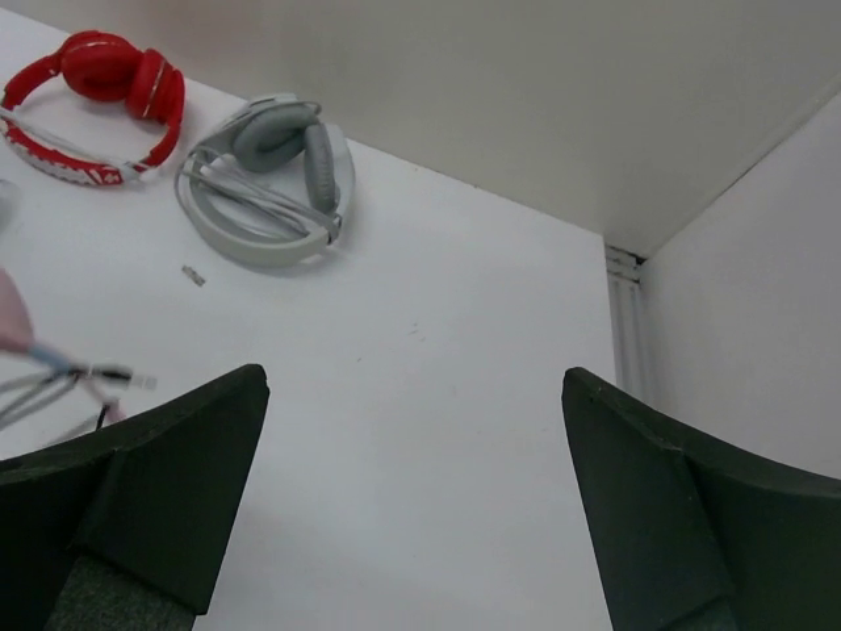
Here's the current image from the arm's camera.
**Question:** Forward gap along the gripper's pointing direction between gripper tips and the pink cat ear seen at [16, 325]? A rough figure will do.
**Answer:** about 9 cm

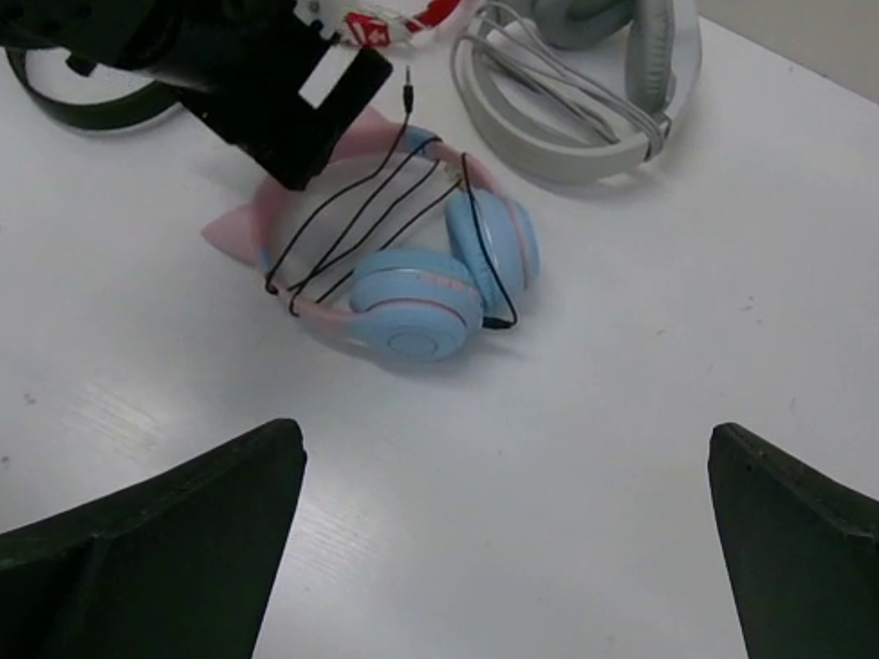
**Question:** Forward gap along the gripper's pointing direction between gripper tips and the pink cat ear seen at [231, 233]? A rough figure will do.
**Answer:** about 32 cm

